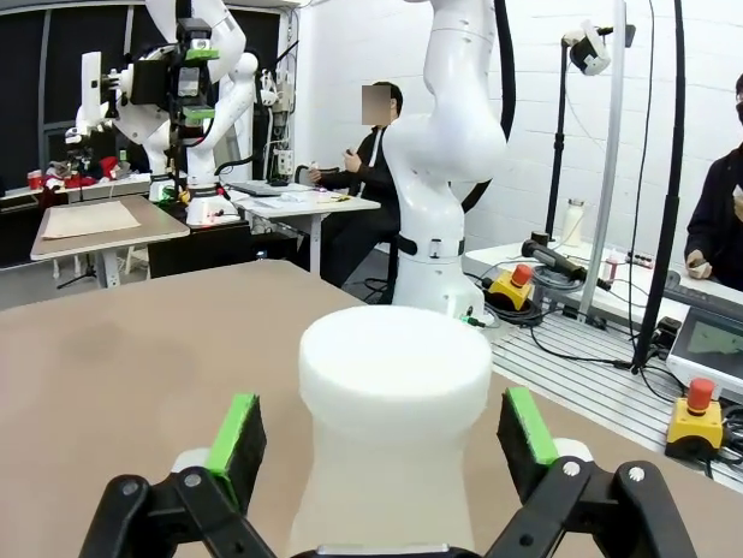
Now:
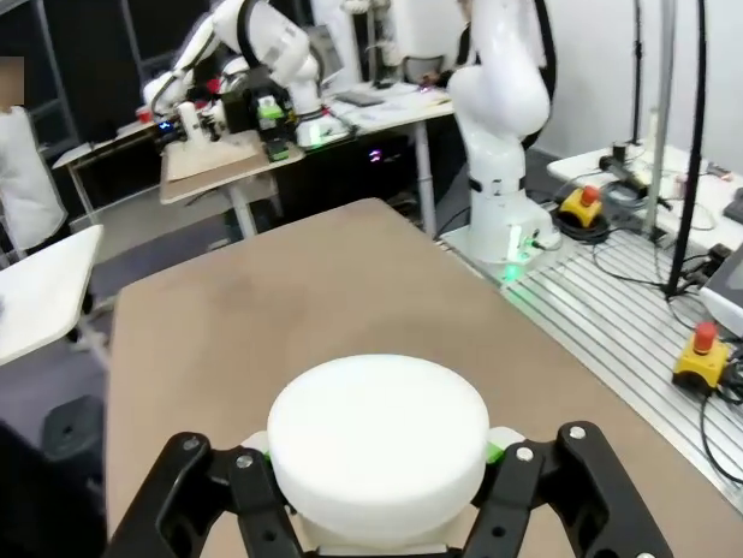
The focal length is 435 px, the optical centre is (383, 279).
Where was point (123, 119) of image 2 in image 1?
[14, 181]
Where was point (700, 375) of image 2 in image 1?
[701, 438]
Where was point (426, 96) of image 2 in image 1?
[324, 194]
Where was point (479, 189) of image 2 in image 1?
[412, 251]
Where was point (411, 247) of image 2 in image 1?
[335, 304]
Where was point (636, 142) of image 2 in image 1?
[550, 237]
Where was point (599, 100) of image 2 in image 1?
[494, 214]
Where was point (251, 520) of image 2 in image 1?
on the gripper
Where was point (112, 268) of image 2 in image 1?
out of view
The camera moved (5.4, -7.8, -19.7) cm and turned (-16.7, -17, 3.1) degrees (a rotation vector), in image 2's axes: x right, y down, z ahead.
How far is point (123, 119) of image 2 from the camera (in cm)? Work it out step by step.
Same point in image 1: (14, 181)
Lens distortion: too large to triangulate
Depth by eye ≈ 352.6 cm
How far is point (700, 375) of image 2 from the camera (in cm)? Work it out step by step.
Same point in image 1: (701, 438)
Lens distortion: too large to triangulate
Depth by eye ≈ 52.9 cm
